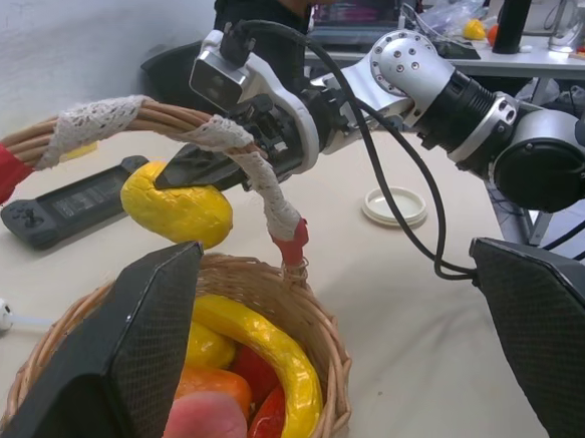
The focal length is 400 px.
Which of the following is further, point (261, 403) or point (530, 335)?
point (261, 403)

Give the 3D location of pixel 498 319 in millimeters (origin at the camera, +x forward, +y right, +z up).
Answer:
(90, 47, -23)

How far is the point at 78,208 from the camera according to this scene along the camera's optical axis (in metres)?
0.49

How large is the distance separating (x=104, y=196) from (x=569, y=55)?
1.30 meters

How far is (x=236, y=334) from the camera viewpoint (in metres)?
0.29

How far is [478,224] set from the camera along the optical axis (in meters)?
0.49

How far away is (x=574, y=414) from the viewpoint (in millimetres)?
65

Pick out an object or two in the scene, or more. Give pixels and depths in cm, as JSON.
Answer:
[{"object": "banana", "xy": [278, 355], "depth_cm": 26.3}, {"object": "white lid", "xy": [409, 204], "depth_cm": 52.4}]

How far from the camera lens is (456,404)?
297 millimetres

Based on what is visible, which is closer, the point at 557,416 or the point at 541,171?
the point at 557,416

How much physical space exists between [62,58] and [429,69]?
746 millimetres

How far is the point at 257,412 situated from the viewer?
10.57 inches

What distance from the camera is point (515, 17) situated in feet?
3.67

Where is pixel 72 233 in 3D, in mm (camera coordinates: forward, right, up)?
(487, -273, -17)

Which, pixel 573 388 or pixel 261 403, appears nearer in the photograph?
pixel 573 388

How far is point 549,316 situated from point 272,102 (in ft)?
0.72

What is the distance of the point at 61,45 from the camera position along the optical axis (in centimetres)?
75.7
